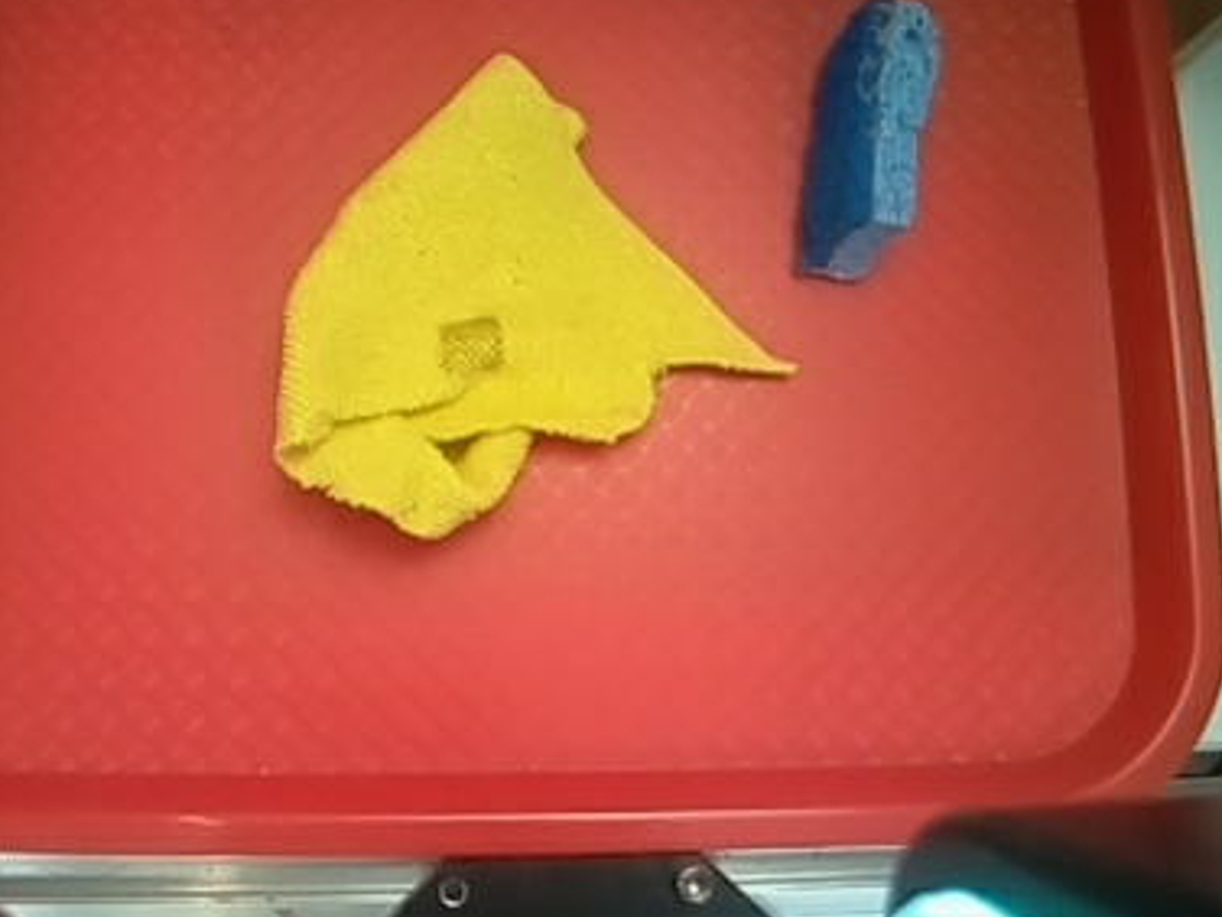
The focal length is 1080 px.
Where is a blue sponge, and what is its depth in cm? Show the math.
Position in the image: (879, 76)
Opposite edges: (814, 129), (917, 146)
Apparent size = √((917 - 814)² + (146 - 129)²) = 104 px
Actual size ≈ 2.8 cm
Distance = focal length × actual size / apparent size = 1080 × 2.8 / 104 = 29.1 cm
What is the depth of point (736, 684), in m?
0.287
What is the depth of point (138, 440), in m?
0.289
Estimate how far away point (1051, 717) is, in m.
0.289
